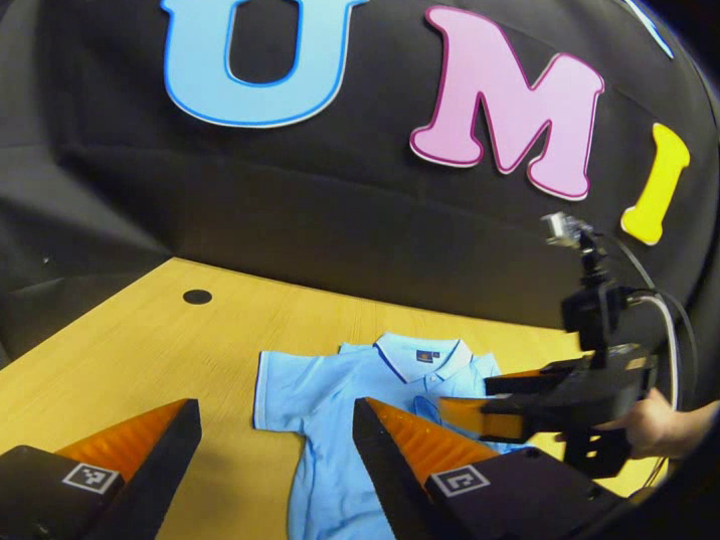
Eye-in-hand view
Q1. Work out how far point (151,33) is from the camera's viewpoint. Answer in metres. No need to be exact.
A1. 0.30 metres

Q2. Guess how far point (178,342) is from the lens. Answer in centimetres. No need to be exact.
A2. 37 centimetres

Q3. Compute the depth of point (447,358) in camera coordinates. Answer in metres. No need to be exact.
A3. 0.47 metres

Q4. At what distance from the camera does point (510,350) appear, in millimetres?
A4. 522 millimetres

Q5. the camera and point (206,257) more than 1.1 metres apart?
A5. No

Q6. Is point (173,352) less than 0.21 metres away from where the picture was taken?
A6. No

